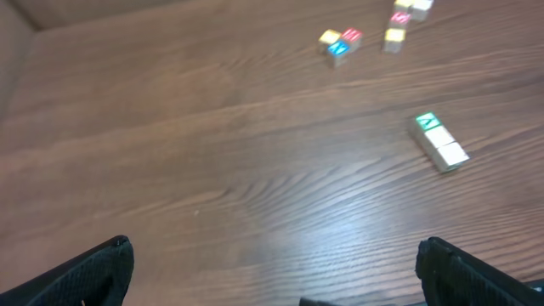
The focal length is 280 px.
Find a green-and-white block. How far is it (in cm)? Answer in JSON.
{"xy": [444, 151], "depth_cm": 40.0}
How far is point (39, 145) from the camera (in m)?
0.52
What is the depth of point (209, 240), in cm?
40.6
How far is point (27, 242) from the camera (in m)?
0.43
